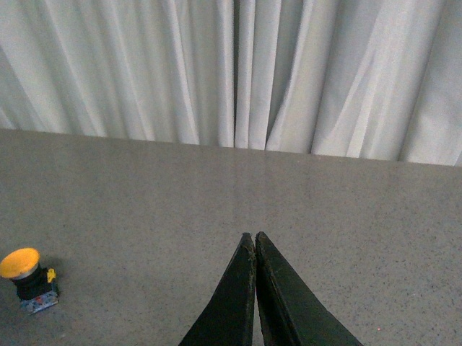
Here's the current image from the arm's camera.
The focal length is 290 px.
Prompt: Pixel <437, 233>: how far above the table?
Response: 0.0 inches.

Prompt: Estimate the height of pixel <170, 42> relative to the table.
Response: 9.2 inches.

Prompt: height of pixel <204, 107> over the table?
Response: 3.6 inches.

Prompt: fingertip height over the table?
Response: 9.2 inches.

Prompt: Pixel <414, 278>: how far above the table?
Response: 0.0 inches.

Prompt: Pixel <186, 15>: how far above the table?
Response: 11.1 inches.

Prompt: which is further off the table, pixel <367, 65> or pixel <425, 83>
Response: Pixel <367, 65>.

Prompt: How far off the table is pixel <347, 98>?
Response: 5.7 inches.

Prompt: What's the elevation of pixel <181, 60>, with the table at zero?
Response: 7.9 inches.

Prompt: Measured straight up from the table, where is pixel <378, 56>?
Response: 8.6 inches.

